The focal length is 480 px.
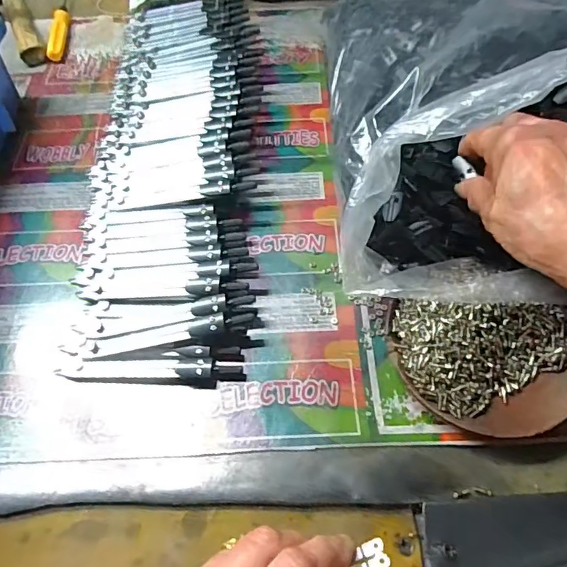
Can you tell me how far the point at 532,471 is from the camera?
0.27 metres

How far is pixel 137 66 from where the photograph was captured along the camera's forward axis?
1.455 ft

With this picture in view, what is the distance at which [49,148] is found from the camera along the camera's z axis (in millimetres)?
410

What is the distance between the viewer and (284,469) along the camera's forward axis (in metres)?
0.27

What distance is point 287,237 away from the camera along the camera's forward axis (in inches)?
13.93

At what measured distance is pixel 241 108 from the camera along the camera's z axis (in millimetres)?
384

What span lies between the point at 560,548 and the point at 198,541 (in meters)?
0.18

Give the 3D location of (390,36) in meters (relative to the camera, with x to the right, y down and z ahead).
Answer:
(0.082, -0.190, 0.360)

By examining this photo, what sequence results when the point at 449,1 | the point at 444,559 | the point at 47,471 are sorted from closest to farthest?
the point at 444,559 < the point at 47,471 < the point at 449,1

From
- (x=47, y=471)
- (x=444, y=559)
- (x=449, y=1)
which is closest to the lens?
(x=444, y=559)

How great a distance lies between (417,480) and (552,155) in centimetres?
18.8

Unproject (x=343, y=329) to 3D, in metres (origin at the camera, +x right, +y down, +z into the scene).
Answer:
(0.039, 0.030, 0.314)

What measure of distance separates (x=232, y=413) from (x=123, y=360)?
77 millimetres

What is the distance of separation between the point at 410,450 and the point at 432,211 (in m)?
0.16

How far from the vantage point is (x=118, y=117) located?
0.41 meters

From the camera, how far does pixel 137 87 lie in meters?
0.42

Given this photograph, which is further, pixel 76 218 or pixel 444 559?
pixel 76 218

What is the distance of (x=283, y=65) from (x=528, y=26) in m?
0.25

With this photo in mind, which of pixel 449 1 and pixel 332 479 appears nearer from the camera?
pixel 332 479

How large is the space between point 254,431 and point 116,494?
8.2 centimetres

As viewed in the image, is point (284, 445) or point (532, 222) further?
point (284, 445)

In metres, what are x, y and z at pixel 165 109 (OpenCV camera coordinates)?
(-0.100, -0.148, 0.402)

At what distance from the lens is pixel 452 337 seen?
27.8cm
